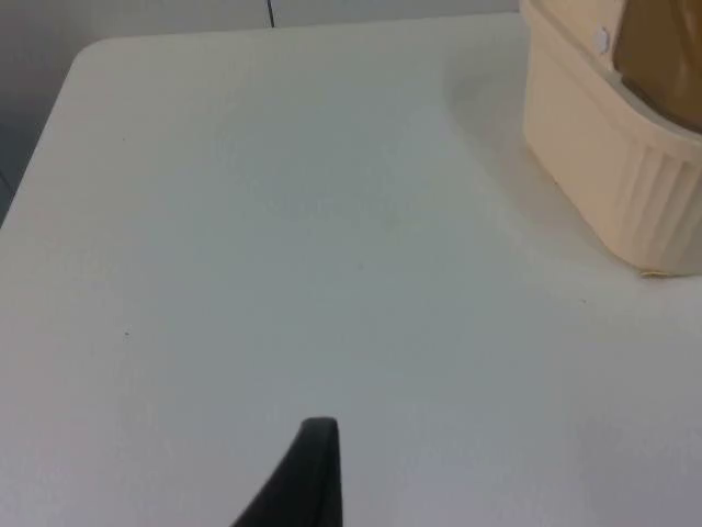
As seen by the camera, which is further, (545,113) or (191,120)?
(191,120)

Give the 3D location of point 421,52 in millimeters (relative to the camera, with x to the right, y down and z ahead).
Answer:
(69, -232, 702)

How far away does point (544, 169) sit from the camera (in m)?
0.571

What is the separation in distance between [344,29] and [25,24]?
344 millimetres

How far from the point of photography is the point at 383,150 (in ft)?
1.959

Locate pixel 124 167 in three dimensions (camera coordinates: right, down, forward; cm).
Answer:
(-20.4, -9.5, 59.8)

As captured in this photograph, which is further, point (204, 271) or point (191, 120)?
point (191, 120)

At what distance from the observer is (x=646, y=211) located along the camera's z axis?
1.471 feet

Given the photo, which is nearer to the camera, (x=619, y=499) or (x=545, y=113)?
(x=619, y=499)

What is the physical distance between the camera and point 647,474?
1.260 feet

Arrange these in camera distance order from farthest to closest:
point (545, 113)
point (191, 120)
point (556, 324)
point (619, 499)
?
point (191, 120)
point (545, 113)
point (556, 324)
point (619, 499)

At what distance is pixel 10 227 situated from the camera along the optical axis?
0.552m

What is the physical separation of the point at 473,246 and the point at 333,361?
5.77 inches

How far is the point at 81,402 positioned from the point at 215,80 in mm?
375

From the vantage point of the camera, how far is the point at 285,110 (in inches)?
25.40

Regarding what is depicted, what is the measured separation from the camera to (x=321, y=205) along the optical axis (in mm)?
552

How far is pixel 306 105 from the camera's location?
648 millimetres

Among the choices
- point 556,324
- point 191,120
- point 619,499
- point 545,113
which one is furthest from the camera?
point 191,120

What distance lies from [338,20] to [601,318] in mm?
460

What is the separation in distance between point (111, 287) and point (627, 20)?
0.394 m

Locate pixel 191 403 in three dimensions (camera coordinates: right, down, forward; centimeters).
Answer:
(-10.4, 8.1, 43.0)

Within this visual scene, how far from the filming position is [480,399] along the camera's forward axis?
421 mm

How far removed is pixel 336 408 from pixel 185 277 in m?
0.164
